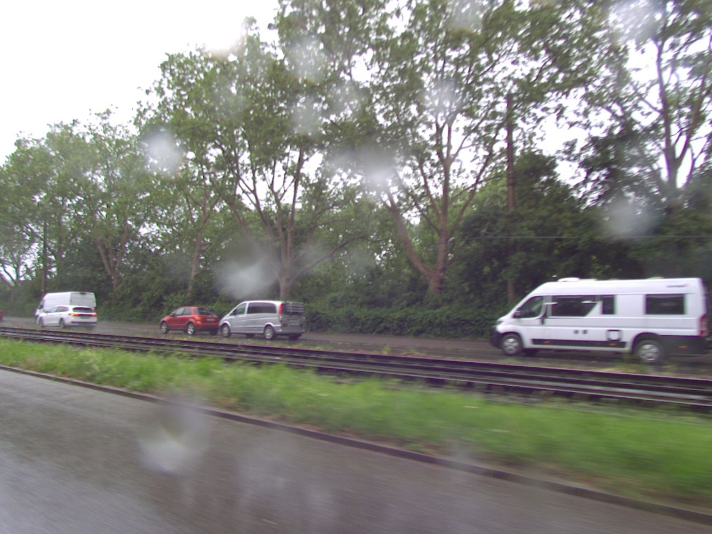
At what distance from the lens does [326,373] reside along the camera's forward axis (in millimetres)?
10967

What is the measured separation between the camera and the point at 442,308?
2672 centimetres

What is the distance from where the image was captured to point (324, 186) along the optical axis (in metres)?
40.1

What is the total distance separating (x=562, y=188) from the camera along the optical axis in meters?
23.9

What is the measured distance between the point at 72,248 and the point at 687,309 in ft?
163

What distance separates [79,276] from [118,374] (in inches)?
1683

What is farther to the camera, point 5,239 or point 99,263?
point 5,239

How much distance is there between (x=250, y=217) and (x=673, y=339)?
3141 centimetres

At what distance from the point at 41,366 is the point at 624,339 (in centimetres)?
1534

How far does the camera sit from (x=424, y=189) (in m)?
33.6

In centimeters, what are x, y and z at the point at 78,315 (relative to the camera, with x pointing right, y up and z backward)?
(-1594, -273, -3083)

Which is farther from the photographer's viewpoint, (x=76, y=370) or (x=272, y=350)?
(x=272, y=350)

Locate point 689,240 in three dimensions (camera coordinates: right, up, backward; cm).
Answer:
(1217, 93, -2047)

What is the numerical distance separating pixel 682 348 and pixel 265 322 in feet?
55.5

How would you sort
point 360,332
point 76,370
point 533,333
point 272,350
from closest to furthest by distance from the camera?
point 76,370 < point 272,350 < point 533,333 < point 360,332

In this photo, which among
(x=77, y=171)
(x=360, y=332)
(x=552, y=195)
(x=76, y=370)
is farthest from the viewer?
(x=77, y=171)

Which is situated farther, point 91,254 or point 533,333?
point 91,254

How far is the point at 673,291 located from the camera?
15.8 metres

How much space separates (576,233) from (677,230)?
3680 millimetres

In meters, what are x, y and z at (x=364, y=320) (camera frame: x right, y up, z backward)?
(0.42, -2.82, -29.56)

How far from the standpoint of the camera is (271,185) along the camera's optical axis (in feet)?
128

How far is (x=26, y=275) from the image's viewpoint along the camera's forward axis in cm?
6441

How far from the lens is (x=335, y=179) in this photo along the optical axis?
4361cm
